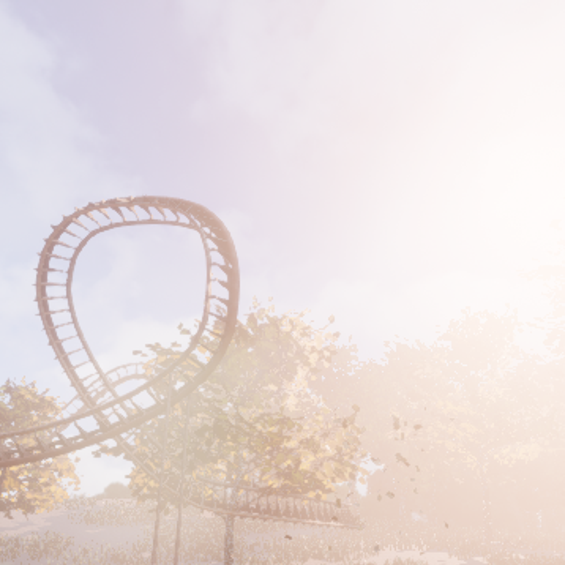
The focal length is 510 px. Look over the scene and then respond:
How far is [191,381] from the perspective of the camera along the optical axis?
77.6 feet

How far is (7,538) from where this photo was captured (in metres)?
55.3

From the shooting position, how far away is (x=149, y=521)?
67.8 meters

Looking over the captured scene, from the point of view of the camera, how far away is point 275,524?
7420 cm

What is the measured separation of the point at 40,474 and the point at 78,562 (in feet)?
41.4

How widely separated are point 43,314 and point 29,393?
15344 millimetres

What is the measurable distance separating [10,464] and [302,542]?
4113 cm

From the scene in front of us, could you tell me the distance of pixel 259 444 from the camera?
96.6 feet

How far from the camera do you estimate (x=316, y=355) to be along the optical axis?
125 ft

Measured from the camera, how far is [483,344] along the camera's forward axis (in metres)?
57.7

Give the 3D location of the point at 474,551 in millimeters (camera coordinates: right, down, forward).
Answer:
(20132, 28352, 48409)

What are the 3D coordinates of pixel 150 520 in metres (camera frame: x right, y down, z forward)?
(-17.70, 32.83, 67.35)

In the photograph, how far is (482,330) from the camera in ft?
194

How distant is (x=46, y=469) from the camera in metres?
41.9

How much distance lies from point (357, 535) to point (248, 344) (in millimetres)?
43852

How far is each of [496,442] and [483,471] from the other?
4.67 m

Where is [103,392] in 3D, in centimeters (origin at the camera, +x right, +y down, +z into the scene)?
(-1993, 1289, 5793)
